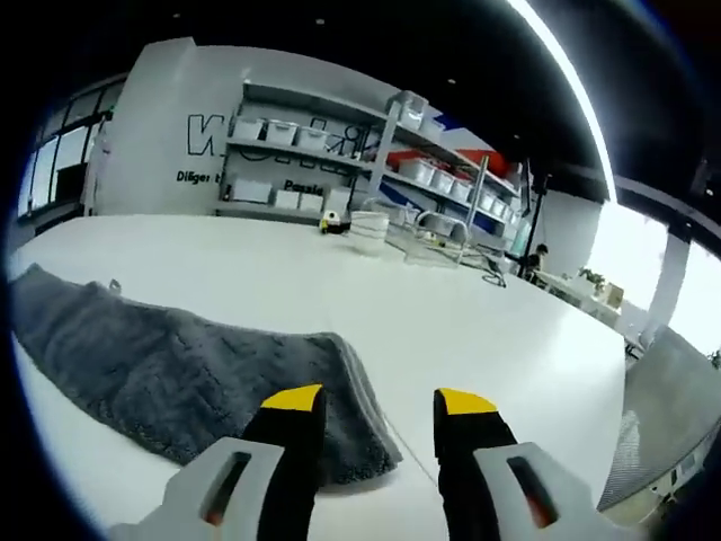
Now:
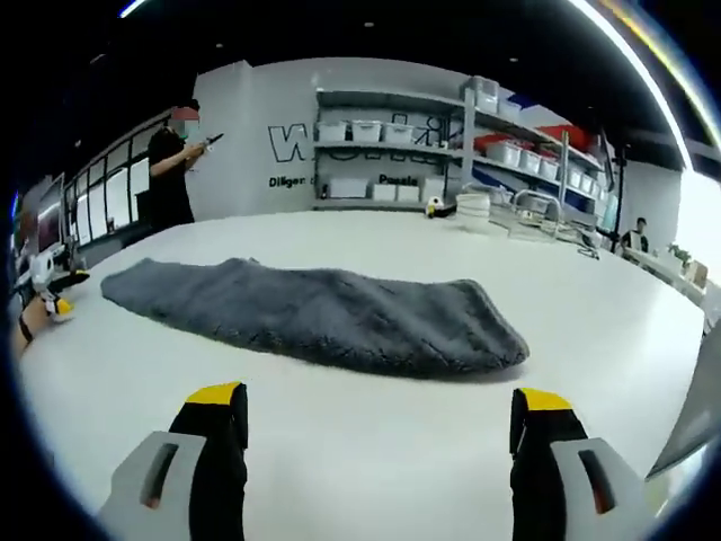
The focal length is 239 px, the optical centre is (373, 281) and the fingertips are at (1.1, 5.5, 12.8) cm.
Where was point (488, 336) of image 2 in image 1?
[344, 432]
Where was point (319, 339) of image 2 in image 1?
[137, 425]
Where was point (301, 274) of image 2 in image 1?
[146, 314]
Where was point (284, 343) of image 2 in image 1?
[112, 419]
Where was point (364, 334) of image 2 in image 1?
[185, 422]
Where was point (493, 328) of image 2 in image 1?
[353, 420]
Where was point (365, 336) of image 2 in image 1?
[186, 426]
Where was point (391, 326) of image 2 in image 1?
[215, 415]
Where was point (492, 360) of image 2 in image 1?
[346, 475]
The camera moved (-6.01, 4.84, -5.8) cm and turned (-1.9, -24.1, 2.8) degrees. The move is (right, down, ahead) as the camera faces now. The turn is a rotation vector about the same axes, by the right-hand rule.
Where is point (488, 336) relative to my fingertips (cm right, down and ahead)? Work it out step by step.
Same point in image 1: (344, 432)
Lens distortion: too large to triangulate
Depth by eye ≈ 19.3 cm
Right of the camera ≈ 10.3 cm
Down from the camera ≈ 4.9 cm
From the fingertips = (right, down, depth) − fingertips = (10.3, 4.9, 19.3) − (1.1, 5.5, 12.8) = (9.2, -0.6, 6.5) cm
Would the fingertips close on that exact spot? no
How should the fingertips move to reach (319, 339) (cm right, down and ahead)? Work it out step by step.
Same point in image 1: (137, 425)
Lens distortion: too large to triangulate
Depth by eye ≈ 18.6 cm
Right of the camera ≈ -4.4 cm
Down from the camera ≈ 4.7 cm
From the fingertips = (right, down, depth) − fingertips = (-4.4, 4.7, 18.6) − (1.1, 5.5, 12.8) = (-5.5, -0.8, 5.8) cm
Would the fingertips close on that exact spot? no
